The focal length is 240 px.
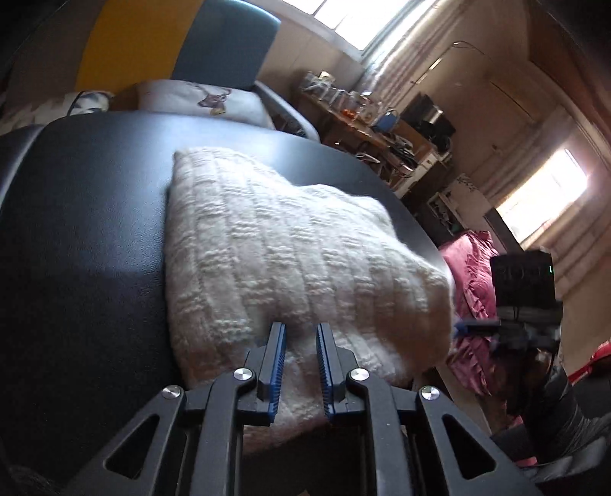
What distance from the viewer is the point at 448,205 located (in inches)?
91.84

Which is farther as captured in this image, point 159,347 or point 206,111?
point 206,111

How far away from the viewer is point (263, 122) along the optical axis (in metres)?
0.720

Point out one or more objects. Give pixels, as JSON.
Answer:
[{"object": "folded cream sweater", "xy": [289, 244]}, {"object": "black table", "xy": [84, 228]}]

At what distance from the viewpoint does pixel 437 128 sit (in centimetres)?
194.7

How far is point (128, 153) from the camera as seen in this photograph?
219 mm

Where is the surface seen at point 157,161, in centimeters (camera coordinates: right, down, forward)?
(-18.1, -13.7, 24.1)

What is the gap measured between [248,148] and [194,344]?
14.04 inches

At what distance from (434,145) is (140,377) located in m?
2.611

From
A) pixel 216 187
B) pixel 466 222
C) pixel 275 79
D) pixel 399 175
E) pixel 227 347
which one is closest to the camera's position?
pixel 227 347

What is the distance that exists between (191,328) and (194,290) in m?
0.021

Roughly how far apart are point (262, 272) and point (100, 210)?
18.4 centimetres

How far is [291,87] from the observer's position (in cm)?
111.3

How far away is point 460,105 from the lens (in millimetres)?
1903

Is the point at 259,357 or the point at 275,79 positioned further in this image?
the point at 275,79

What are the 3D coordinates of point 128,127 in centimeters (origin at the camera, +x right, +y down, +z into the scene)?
(-26.3, -21.5, 24.3)

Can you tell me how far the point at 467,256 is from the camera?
3.941 feet

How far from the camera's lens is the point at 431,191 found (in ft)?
8.088
